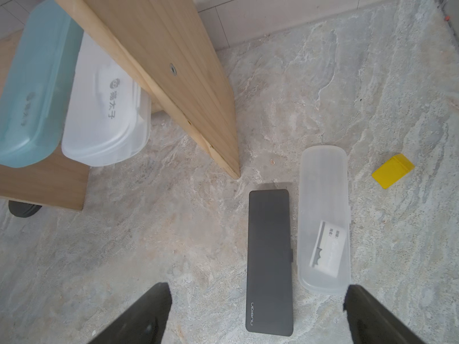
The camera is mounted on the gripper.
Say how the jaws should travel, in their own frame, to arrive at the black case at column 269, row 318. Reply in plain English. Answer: In the end effector's own frame, reaching the black case at column 269, row 318 takes a move of 0.7 in right, 8.2 in down and 4.4 in forward.
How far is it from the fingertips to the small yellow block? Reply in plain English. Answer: The distance separating the small yellow block from the fingertips is 11.6 in.
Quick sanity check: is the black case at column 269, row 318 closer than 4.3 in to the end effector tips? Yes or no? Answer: No
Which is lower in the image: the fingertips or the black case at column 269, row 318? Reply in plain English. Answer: In the image, the black case at column 269, row 318 appears lower than the fingertips.
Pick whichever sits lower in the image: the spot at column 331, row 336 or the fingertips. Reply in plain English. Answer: The spot at column 331, row 336 is lower in the image.
